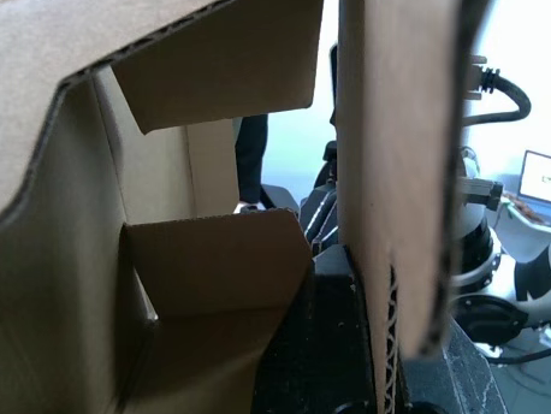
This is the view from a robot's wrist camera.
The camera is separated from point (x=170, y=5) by 5.4 centimeters.
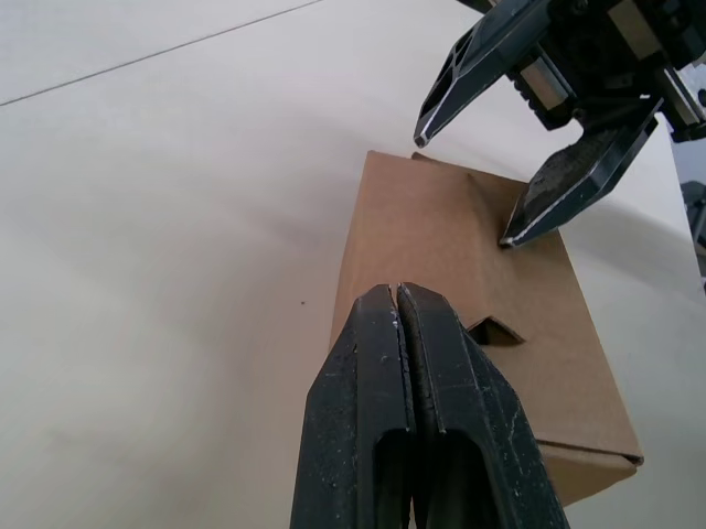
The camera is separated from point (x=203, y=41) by 31.6 centimeters.
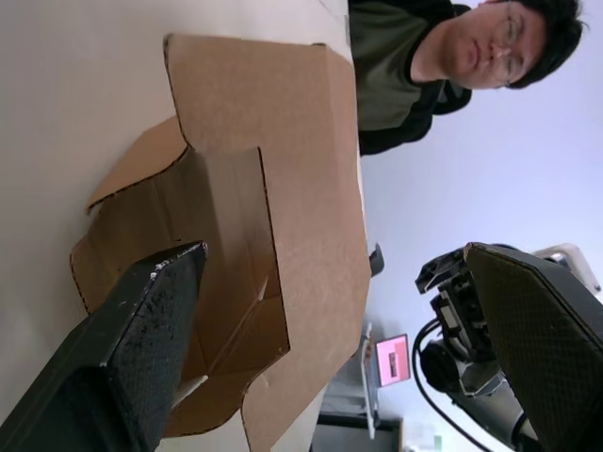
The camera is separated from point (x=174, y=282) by 7.8 centimeters.
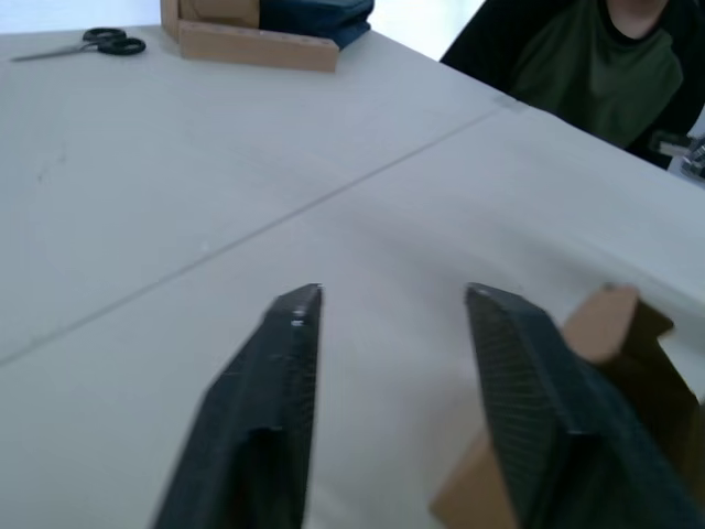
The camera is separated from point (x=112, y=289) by 25.5 centimeters.
